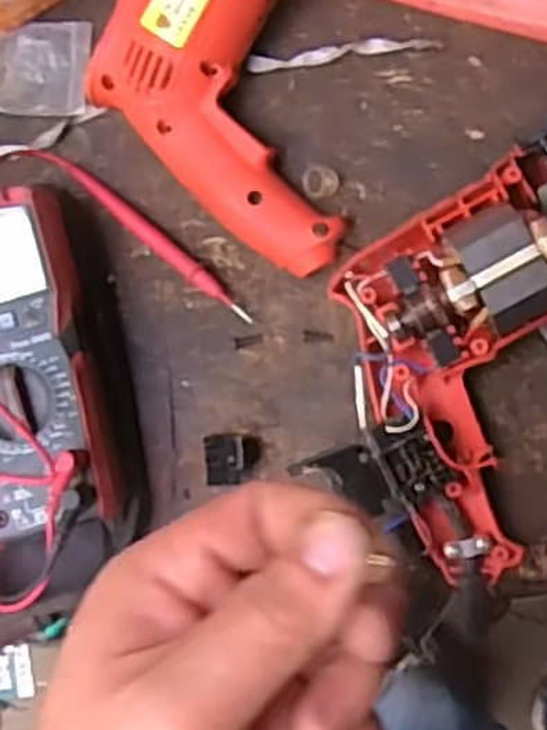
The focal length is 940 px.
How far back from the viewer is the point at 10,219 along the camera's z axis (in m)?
0.546

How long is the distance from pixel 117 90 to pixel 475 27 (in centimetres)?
20.5

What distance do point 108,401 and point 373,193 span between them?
18.8 cm

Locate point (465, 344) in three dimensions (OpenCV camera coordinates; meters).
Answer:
(0.097, -0.011, 0.474)

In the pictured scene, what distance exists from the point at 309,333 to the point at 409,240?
0.079 m

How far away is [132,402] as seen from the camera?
53.8 centimetres

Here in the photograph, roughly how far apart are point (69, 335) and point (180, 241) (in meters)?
0.088

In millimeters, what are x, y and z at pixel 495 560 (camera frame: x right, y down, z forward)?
(114, 101, 484)

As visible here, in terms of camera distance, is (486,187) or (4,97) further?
(4,97)

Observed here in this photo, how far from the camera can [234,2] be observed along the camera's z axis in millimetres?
507

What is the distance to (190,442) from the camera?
1.758 ft

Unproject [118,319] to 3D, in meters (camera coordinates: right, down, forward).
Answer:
(-0.089, -0.026, 0.548)

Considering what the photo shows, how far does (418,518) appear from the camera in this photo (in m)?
0.487

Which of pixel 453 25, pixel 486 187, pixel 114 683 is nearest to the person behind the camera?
pixel 114 683

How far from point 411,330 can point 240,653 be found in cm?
28.5

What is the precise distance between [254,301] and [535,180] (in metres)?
0.165

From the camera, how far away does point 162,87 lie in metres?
0.520

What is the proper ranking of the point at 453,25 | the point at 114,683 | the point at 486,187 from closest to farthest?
the point at 114,683 → the point at 486,187 → the point at 453,25

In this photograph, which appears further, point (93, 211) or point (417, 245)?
point (93, 211)

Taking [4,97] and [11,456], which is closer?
[11,456]

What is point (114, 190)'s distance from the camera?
55.5cm

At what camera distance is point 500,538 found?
48.6cm

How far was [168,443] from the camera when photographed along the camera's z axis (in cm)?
53.5
